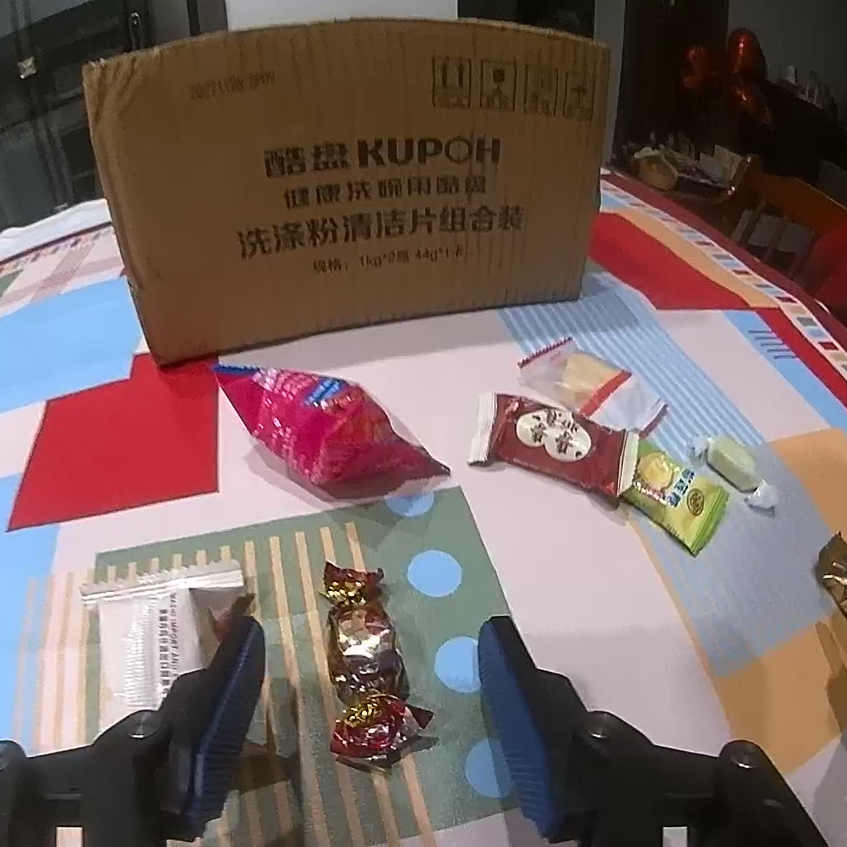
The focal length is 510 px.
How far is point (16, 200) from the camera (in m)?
1.103
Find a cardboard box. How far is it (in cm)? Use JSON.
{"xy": [300, 180], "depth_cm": 18.0}
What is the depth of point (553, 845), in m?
0.103
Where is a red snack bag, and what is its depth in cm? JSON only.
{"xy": [323, 424], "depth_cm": 15.8}
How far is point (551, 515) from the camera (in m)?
0.171
